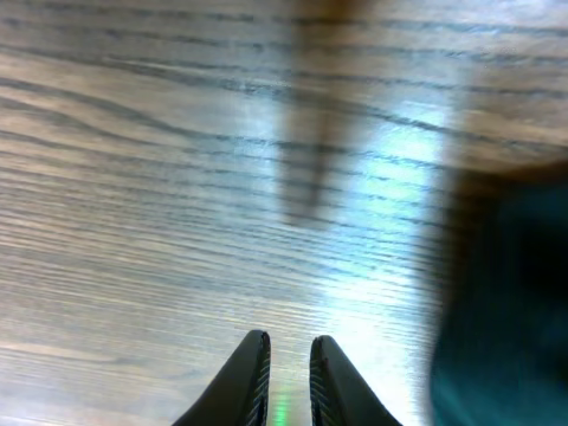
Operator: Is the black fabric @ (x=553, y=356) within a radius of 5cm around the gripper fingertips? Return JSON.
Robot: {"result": false}
